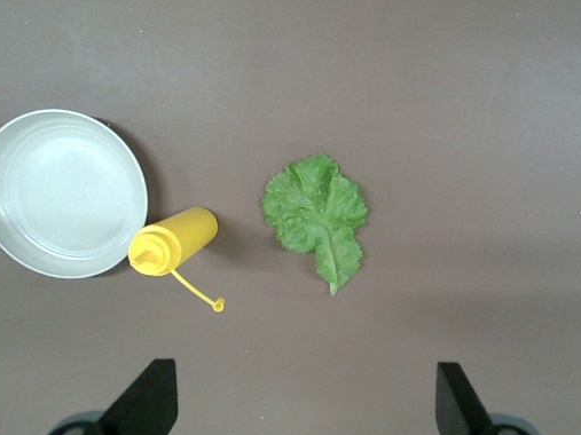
Prompt: Tell me the sideways offset of the yellow squeeze bottle at pixel 167,243 relative to the end effector. Roughly is fine.
Response: left: 14 cm

Prompt: How far must I push the gripper forward so the fingertips line up with the yellow squeeze bottle at pixel 167,243? Roughly is fine.
Response: 24 cm

Prompt: What is the forward (approach-axis) distance from the jaw tips to the lettuce leaf at pixel 315,208? Roughly is fine.
Response: 37 cm

Prompt: Which vertical adjustment, up or down in the camera picture, aims the jaws straight at the lettuce leaf at pixel 315,208?
Response: up

